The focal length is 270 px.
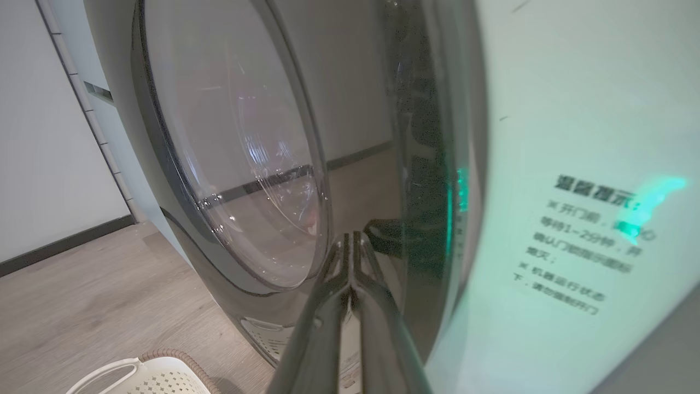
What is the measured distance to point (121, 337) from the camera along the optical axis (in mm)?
578

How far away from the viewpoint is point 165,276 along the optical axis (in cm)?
74.9

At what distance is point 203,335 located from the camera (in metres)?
0.60

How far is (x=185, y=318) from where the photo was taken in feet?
2.07

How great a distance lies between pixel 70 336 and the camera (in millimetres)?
569

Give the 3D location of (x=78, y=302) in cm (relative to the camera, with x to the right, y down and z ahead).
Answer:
(-68.5, 27.2, 64.6)

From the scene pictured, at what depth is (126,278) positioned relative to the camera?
722 mm

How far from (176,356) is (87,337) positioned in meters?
0.32

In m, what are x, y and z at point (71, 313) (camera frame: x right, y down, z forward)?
(-0.675, 0.288, 0.618)

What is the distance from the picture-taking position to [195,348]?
57.1 centimetres

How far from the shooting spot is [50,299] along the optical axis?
0.64 m

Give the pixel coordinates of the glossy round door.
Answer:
(234, 153)

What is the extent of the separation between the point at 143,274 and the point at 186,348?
302mm
